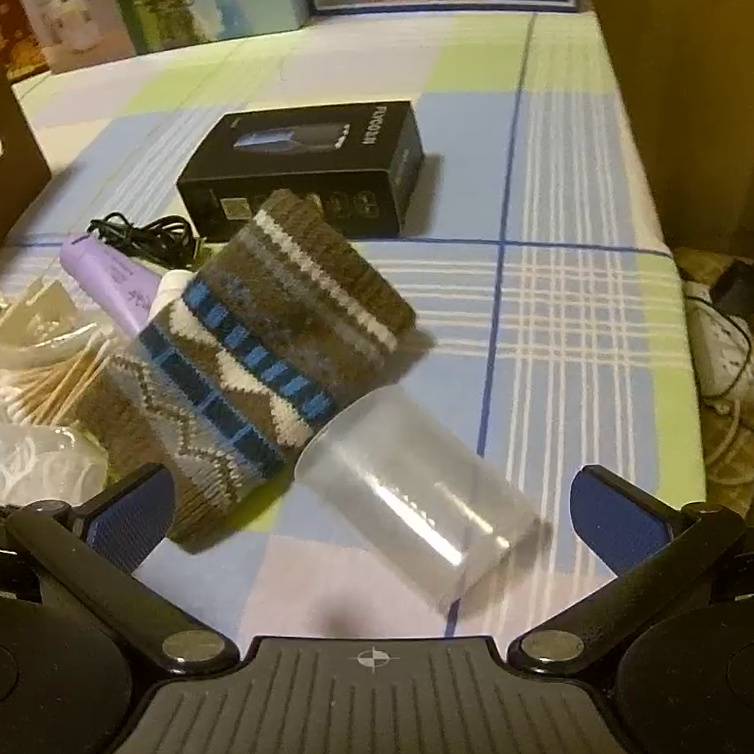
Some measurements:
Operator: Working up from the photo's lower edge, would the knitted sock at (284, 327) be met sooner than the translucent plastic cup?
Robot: no
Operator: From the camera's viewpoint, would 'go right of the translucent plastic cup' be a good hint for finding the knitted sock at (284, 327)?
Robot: no
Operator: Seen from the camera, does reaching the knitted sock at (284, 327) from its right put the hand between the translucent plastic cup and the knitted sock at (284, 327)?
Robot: yes
